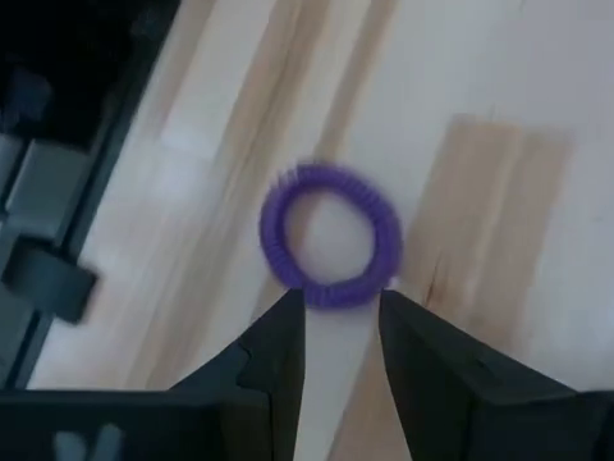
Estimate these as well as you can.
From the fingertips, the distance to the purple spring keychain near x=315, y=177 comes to 56 mm.
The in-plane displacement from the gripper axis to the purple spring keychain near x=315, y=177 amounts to 7 mm to the left and 22 mm up.
